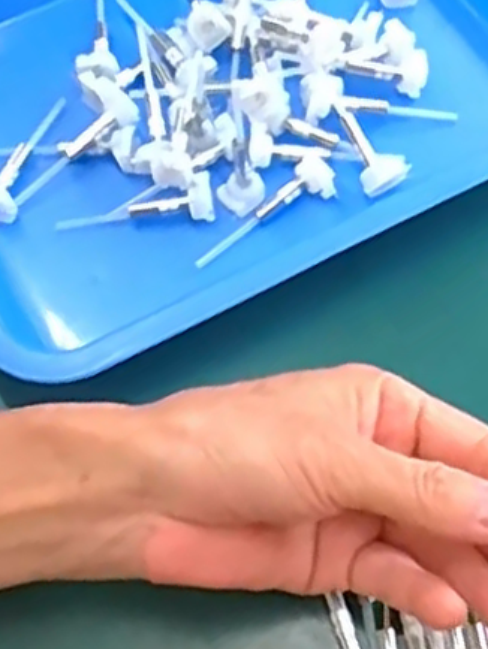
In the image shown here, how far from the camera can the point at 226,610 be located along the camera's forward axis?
12.46 inches

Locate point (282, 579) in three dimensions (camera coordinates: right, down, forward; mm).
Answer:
(12, 78, 289)

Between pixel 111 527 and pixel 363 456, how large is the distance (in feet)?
0.25

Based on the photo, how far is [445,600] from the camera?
0.831ft

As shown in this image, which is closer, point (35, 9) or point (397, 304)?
point (397, 304)

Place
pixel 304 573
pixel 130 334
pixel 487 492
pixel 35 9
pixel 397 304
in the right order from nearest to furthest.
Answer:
pixel 487 492 < pixel 304 573 < pixel 130 334 < pixel 397 304 < pixel 35 9

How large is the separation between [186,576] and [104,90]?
0.23 m

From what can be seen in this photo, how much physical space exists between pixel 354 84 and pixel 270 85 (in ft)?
0.13

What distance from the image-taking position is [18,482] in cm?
28.0

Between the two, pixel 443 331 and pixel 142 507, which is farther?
pixel 443 331

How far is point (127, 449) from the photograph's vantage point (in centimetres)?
26.6

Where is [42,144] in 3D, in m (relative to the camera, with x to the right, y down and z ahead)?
(-0.087, -0.078, 0.408)

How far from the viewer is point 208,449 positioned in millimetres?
260

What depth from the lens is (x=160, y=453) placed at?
261 mm

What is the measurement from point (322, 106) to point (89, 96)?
10.4cm

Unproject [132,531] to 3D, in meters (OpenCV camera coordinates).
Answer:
(-0.032, 0.060, 0.274)

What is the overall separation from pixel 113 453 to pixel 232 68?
215mm

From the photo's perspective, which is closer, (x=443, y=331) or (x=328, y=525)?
(x=328, y=525)

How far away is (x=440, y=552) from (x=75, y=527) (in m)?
0.11

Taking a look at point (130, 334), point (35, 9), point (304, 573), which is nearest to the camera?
point (304, 573)

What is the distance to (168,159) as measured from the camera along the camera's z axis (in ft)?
1.25

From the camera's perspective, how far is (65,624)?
31.3cm

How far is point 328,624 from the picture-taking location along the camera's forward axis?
0.31 m
